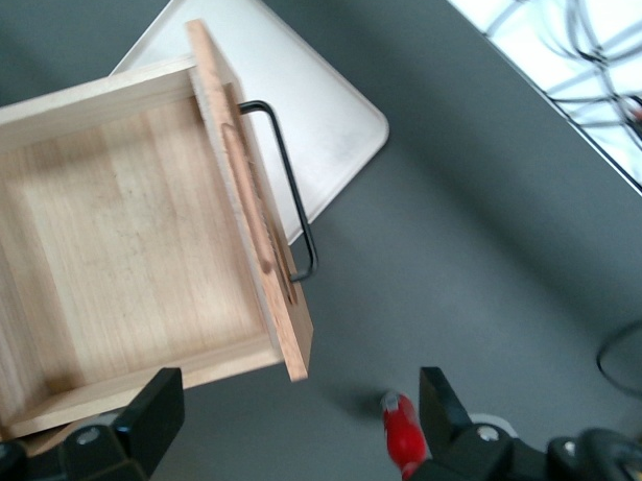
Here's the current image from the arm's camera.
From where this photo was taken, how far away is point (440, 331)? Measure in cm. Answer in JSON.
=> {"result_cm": 63.1}
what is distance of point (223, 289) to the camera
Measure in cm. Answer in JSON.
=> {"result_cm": 42.7}
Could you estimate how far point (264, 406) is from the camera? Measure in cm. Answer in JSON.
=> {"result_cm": 65.7}
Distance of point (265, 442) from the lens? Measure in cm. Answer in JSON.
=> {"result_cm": 66.3}
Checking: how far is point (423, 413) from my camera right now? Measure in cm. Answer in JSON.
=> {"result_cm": 13.3}
